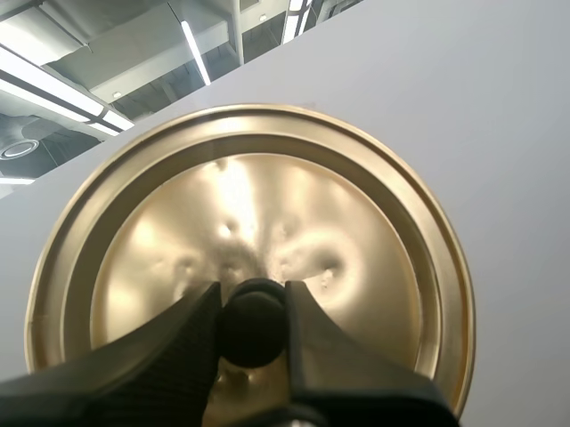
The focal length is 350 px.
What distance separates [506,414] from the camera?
1.300ft

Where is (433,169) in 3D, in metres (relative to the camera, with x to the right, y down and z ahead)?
(0.167, -0.045, 0.403)

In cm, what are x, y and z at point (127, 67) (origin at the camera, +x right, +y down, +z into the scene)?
(-77.2, -67.7, 164.8)

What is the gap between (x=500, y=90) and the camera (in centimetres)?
42.1

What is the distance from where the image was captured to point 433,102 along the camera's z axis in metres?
0.42

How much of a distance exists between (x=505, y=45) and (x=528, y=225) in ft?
0.75

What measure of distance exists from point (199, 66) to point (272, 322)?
6.272ft

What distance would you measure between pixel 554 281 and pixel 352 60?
0.35 metres

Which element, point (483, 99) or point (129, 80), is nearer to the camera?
point (483, 99)

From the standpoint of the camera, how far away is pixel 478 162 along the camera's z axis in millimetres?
404

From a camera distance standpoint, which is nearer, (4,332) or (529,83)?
(4,332)

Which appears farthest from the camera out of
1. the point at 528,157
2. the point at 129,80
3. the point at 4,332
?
the point at 129,80

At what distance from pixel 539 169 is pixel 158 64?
5.669 feet

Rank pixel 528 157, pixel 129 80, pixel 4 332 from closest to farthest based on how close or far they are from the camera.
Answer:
pixel 4 332
pixel 528 157
pixel 129 80

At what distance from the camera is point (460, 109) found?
41.7 centimetres

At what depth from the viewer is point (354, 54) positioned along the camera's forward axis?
0.43 m

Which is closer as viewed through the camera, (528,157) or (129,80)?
(528,157)

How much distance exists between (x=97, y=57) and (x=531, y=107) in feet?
5.61

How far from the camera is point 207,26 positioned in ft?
5.32

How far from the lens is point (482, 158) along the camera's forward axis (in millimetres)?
405

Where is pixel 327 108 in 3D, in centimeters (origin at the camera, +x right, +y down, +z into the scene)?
(4.6, -12.1, 41.7)

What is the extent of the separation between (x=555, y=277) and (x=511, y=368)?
0.12 m

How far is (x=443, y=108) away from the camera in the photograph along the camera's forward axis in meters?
0.42
